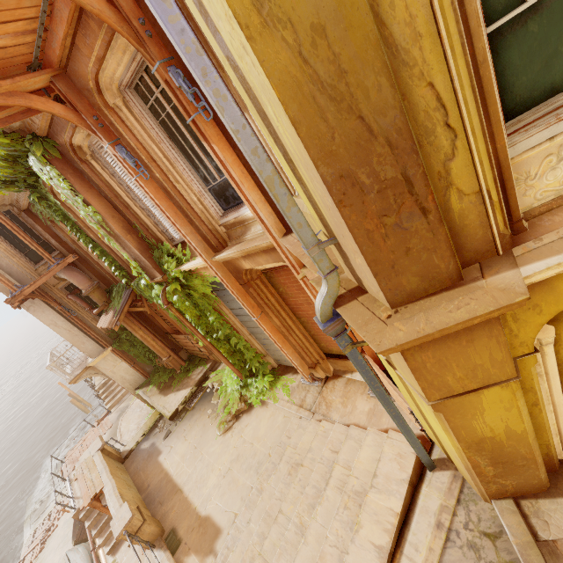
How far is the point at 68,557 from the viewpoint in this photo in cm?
1470

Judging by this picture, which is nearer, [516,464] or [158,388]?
[516,464]

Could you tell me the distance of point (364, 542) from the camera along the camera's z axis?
11.7ft

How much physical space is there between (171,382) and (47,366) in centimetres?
518

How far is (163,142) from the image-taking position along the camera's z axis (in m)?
5.11

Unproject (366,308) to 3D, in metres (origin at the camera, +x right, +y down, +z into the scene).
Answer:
(0.66, 0.21, 2.20)

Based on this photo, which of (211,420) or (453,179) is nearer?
(453,179)

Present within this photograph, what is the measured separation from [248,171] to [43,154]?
512cm

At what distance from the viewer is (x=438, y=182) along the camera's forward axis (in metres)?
1.66

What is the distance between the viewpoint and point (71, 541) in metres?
17.0

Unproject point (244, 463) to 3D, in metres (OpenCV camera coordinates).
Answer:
(-0.99, 4.83, 7.49)

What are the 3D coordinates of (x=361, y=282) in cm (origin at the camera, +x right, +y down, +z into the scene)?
(66, 1, 232)

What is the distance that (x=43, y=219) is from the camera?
10078 mm

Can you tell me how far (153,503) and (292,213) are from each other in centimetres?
998

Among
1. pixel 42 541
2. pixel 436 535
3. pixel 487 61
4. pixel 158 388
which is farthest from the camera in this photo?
pixel 42 541

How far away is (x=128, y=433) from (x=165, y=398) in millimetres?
5962

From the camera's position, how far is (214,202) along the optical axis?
225 inches

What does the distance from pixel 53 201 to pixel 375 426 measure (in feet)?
35.2

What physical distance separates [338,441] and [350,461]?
0.62 meters

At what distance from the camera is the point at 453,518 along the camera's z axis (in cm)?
338

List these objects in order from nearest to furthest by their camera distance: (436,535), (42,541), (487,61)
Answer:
(487,61), (436,535), (42,541)

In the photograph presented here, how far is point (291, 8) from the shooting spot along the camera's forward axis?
47.8 inches
